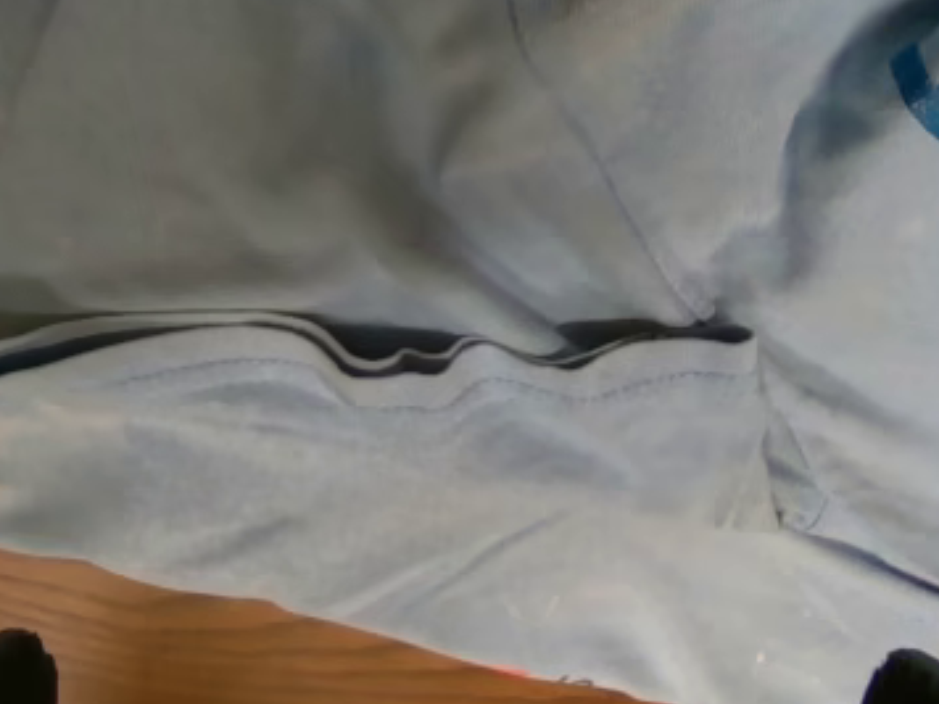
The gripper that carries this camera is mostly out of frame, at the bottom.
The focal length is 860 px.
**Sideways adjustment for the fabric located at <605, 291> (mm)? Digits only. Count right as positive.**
33

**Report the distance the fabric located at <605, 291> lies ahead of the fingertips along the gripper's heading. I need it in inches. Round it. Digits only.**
5

